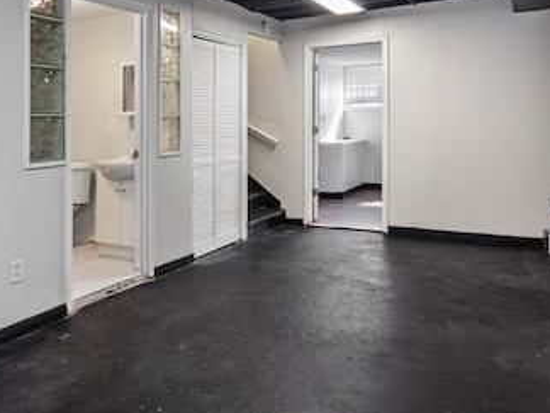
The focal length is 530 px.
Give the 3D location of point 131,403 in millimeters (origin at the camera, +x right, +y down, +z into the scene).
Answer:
(-670, 898, 2456)

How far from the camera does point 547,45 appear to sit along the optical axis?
219 inches

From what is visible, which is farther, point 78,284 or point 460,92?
point 460,92

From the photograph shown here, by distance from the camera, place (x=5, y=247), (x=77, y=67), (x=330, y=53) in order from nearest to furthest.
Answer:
(x=5, y=247) < (x=77, y=67) < (x=330, y=53)

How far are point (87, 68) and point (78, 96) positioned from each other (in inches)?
12.6

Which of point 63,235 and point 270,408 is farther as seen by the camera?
point 63,235

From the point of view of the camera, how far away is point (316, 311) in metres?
3.79

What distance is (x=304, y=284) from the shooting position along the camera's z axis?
173 inches

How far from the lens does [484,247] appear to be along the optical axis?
5.89 meters

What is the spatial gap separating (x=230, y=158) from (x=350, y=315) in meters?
2.39

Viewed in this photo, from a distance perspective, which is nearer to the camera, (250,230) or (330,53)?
(250,230)

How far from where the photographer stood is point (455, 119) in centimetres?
596

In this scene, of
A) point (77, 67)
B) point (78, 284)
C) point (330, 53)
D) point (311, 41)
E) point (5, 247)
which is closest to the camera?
point (5, 247)

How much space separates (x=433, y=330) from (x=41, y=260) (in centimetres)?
250

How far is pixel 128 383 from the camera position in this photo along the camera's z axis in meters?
2.64

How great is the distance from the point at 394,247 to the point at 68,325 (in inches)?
139

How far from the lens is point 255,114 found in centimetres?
686

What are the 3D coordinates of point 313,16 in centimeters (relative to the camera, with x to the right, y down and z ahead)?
(45, -232, 633)

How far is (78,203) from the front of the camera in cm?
499

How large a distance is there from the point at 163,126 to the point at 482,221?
3.56 meters

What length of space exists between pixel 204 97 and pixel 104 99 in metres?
1.20

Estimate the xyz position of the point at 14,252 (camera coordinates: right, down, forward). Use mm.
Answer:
(-1576, 280, 3026)

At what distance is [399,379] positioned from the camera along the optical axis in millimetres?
2876
